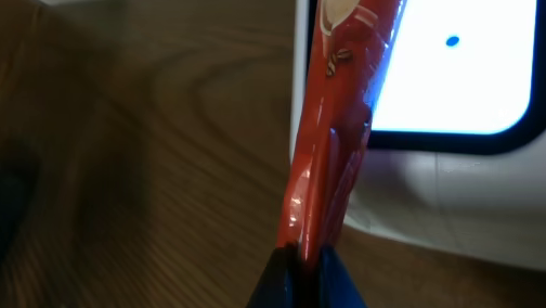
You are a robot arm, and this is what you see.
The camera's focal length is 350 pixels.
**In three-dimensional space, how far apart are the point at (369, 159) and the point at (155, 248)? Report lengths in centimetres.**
Straight line: 20.2 cm.

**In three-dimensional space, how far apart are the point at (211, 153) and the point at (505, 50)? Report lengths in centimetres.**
Straight line: 19.9 cm.

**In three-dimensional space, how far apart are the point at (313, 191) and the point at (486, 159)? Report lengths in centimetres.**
Straight line: 4.5 cm.

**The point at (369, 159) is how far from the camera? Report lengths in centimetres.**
It's 10.6 cm away.

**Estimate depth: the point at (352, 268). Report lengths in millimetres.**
164 mm or so.

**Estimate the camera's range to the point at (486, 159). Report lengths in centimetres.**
Somewhere near 8.5 cm.

